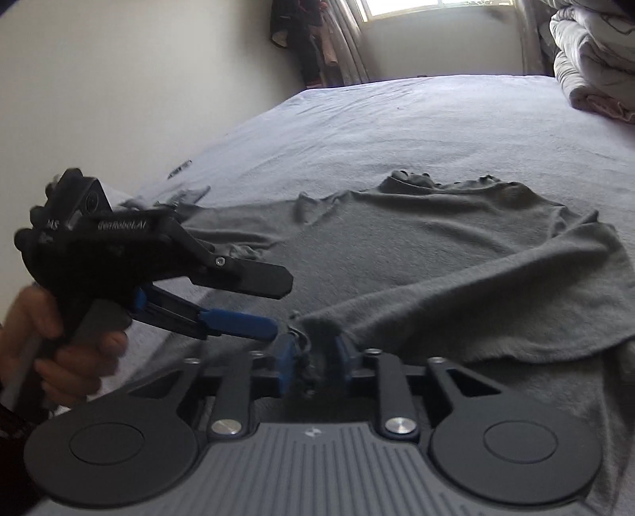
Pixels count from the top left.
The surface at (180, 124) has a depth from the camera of 164.1 centimetres.
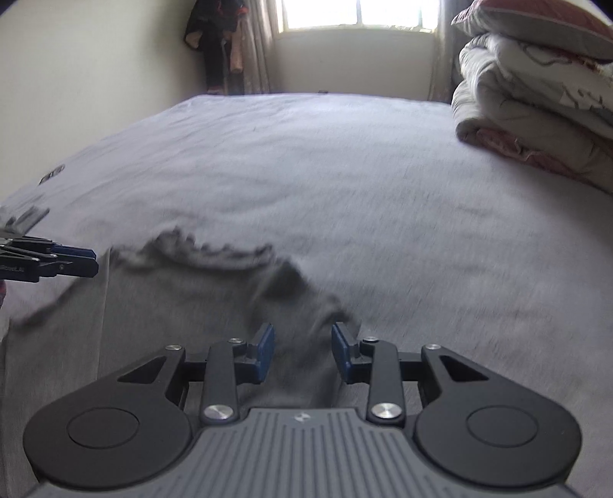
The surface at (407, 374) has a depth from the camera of 9.0 centimetres.
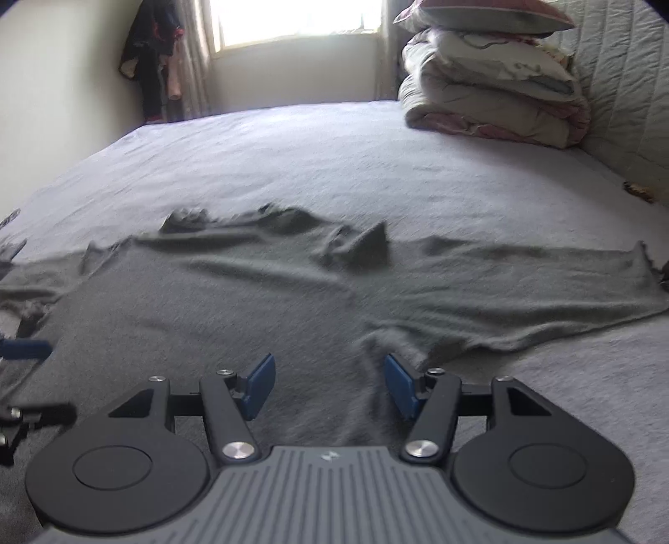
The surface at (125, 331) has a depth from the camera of 21.0 centimetres.
